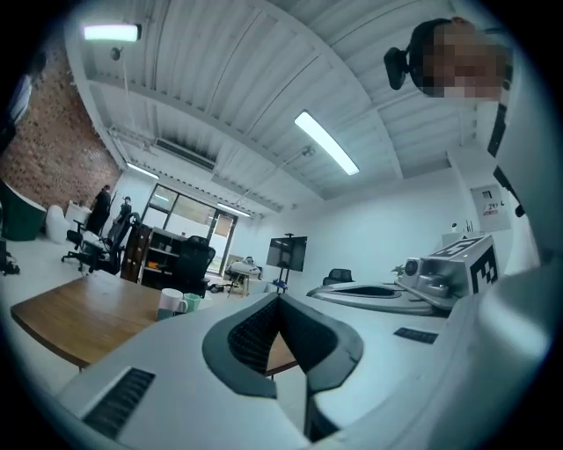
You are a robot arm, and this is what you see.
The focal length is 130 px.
Looking at the spot at (293, 179) and the spot at (277, 107), the one further back is the spot at (293, 179).
For the spot at (380, 187) versus the spot at (338, 205), the deeper object is the spot at (338, 205).
In this image, the depth of the spot at (212, 176) is roughly 8.9 feet.
The direct distance between the spot at (282, 134) and the spot at (343, 231) works out to 6.7 feet.
The scene depth at the spot at (343, 231) is 8.0 feet.
In this image, the depth of the spot at (282, 134) is roughly 6.0 feet.
